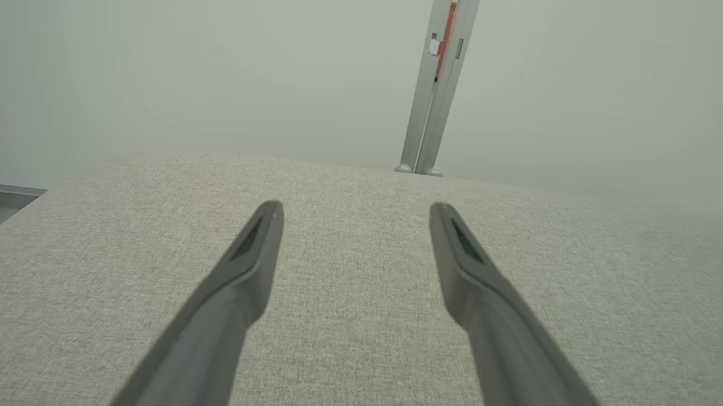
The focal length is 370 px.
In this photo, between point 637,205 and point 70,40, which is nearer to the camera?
point 637,205

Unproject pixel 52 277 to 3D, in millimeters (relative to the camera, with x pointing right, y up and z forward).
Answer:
(-222, -54, 248)

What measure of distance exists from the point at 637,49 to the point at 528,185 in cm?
31.2

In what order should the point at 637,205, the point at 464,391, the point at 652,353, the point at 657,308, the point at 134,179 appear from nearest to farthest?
1. the point at 464,391
2. the point at 652,353
3. the point at 657,308
4. the point at 134,179
5. the point at 637,205

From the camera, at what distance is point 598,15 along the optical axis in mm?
636

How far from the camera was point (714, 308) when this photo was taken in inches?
12.12

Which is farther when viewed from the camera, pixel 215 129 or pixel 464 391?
pixel 215 129

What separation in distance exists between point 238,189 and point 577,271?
1.064ft

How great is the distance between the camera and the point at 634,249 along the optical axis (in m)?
0.370

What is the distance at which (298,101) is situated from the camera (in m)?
0.714

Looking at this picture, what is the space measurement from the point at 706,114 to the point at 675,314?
0.669m

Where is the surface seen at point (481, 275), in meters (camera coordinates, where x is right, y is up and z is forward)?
(0.026, -0.016, 0.081)

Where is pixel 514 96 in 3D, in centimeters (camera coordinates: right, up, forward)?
(29.5, 20.7, 71.1)

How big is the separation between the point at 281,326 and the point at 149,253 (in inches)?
5.01

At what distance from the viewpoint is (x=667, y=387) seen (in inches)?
9.35

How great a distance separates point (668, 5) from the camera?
0.627m

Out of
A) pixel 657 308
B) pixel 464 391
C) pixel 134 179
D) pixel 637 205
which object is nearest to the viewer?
pixel 464 391

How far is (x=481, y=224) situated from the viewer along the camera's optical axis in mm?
369

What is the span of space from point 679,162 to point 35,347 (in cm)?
105.2

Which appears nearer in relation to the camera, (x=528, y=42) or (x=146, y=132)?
(x=528, y=42)

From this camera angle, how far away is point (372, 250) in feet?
1.018

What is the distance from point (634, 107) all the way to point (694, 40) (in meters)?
0.144

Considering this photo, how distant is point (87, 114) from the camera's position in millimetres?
723
